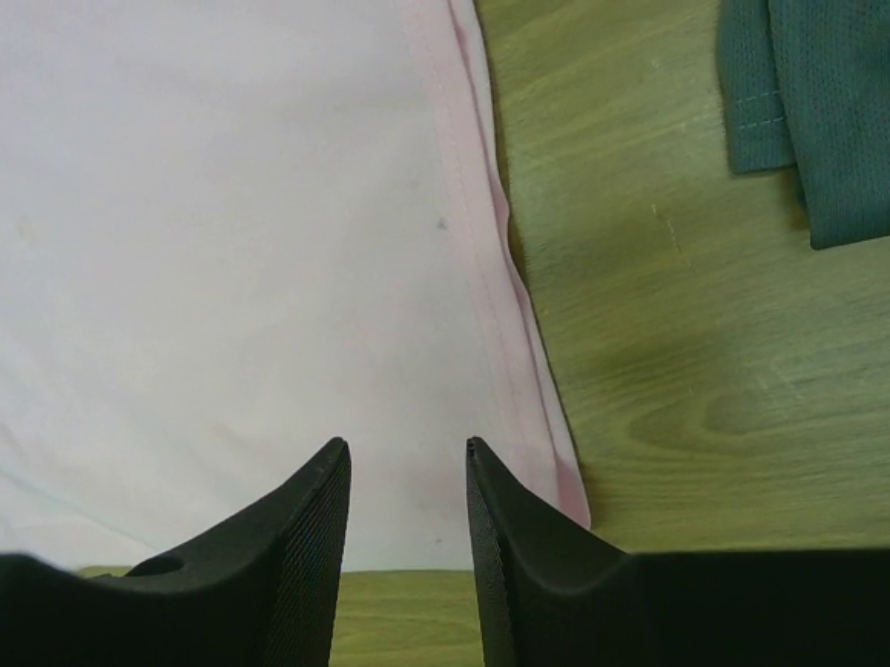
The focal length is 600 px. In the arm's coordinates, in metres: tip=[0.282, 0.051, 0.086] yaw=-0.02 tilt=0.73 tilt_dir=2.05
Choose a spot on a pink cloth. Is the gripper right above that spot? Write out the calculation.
Pink cloth: at (221, 253)
Spot straight below the gripper: (492, 380)
Error right in the picture ≈ -0.114 m
Error up in the picture ≈ 0.043 m
Picture right, in the arm's axes = (cos(yaw), sin(yaw)) = (cos(-0.02), sin(-0.02)) = (1.000, -0.020)
Picture up, in the arm's axes = (-sin(yaw), cos(yaw)) = (0.020, 1.000)
Move = error right × picture right + error up × picture up = -0.114 × (1.000, -0.020) + 0.043 × (0.020, 1.000) = (-0.113, 0.045) m
Goal = tip + move = (0.282, 0.051) + (-0.113, 0.045) = (0.169, 0.096) m
Distance to move = √((-0.113)² + 0.045²) = 0.122 m
Lined up (within 0.02 m)? 0.122 ≥ 0.02, so no
